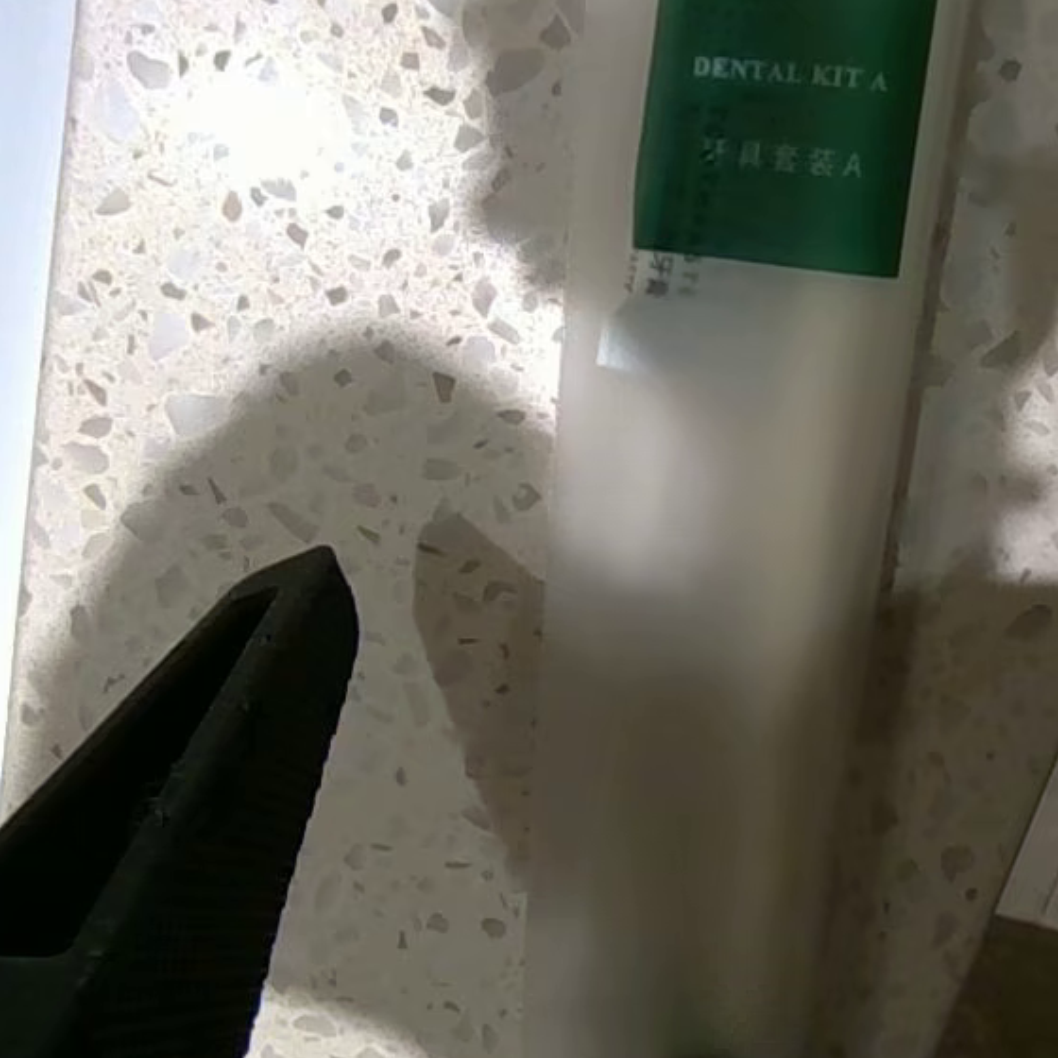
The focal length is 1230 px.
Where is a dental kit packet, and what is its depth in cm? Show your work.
Position in the image: (718, 724)
Edges: (546, 596), (870, 624)
Size in the image = √((870 - 546)² + (624 - 596)²) = 325 px
Physical size ≈ 3.7 cm
Depth = focal length × physical size / size in the image = 1230 × 3.7 / 325 = 14.0 cm
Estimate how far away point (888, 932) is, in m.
0.159
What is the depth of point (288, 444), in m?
0.140
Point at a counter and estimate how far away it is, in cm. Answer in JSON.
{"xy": [286, 248], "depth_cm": 13.3}
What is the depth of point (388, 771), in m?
0.154
